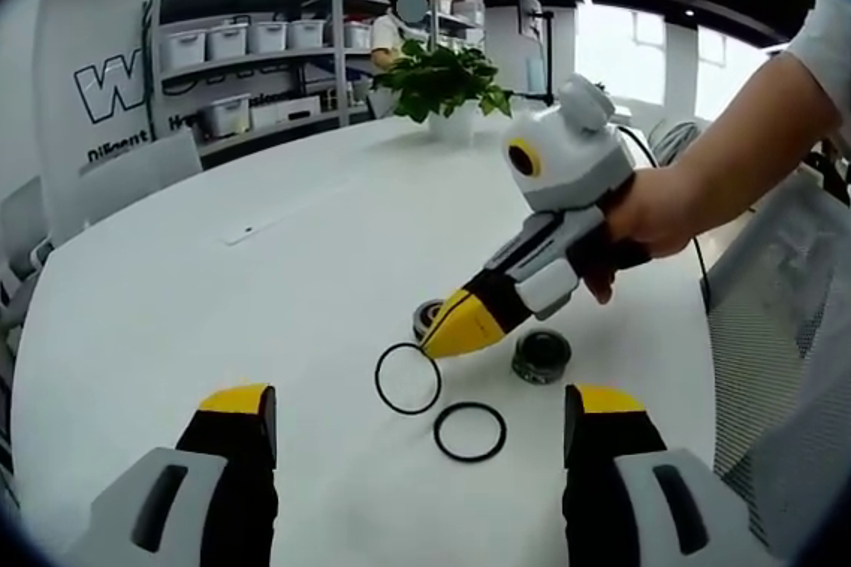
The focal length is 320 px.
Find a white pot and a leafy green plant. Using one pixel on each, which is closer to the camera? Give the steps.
White pot: at (455, 130), depth ≈ 85.3 cm
Leafy green plant: at (437, 81), depth ≈ 76.1 cm
Compare the depths: 76.1 < 85.3
Answer: leafy green plant
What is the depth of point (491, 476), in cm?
14.5
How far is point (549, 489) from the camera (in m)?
0.132
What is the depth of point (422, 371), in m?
0.217
